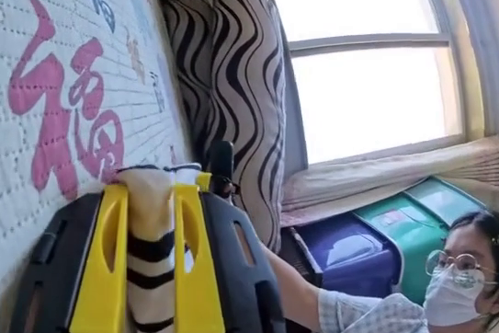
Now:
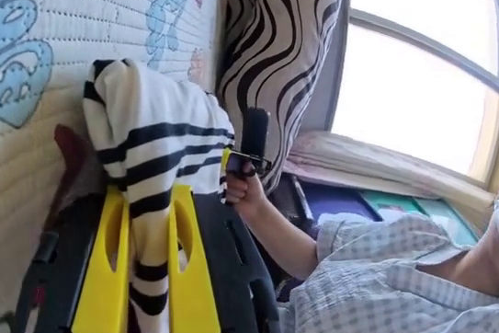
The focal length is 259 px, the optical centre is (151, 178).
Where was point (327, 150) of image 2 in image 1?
[312, 188]
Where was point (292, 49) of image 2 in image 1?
[257, 133]
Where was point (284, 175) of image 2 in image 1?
[283, 231]
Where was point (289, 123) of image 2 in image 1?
[274, 195]
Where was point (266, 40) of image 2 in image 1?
[231, 138]
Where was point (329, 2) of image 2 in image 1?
[275, 66]
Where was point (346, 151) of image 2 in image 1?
[330, 181]
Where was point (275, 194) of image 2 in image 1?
[281, 256]
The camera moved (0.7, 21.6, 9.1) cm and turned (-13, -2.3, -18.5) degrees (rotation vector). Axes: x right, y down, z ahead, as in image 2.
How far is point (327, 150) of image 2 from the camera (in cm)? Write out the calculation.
Same point in image 1: (312, 188)
Lens distortion: too large to triangulate
Depth ≈ 119.0 cm
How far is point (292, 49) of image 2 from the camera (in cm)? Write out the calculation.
Same point in image 1: (257, 133)
Lens distortion: too large to triangulate
Depth ≈ 74.4 cm
